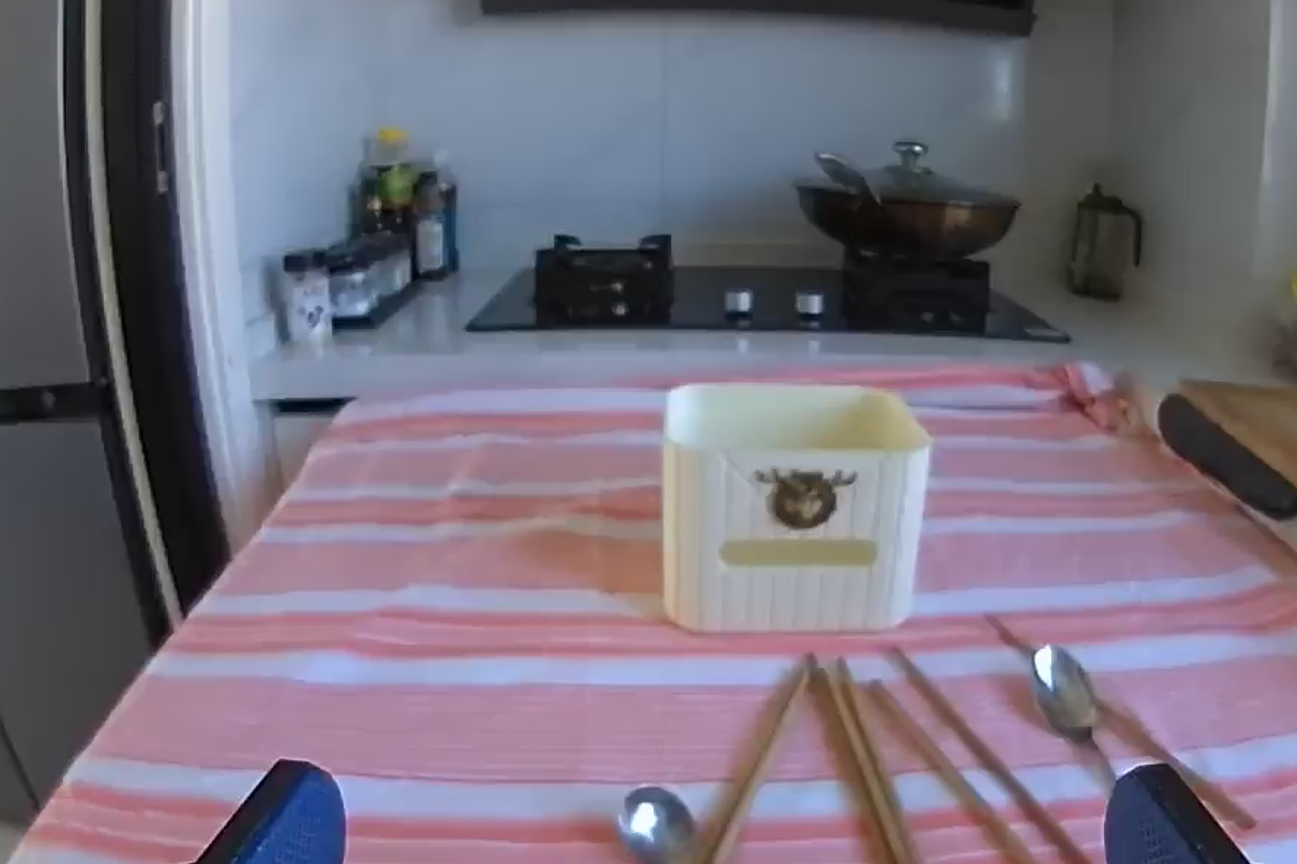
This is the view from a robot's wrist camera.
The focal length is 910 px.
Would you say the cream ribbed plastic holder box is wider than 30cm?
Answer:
no
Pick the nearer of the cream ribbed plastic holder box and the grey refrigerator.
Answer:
the cream ribbed plastic holder box
